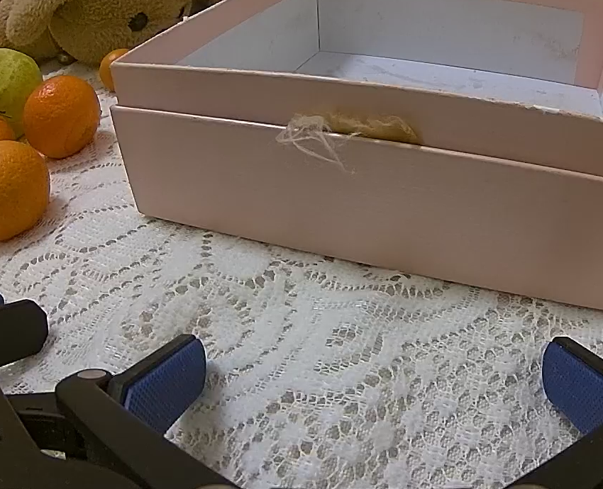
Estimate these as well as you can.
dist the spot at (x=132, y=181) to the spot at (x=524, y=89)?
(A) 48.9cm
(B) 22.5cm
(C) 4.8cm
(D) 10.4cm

B

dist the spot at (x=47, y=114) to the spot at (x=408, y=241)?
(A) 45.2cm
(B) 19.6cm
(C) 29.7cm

B

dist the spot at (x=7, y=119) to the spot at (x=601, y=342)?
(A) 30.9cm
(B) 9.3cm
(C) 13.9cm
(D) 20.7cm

A

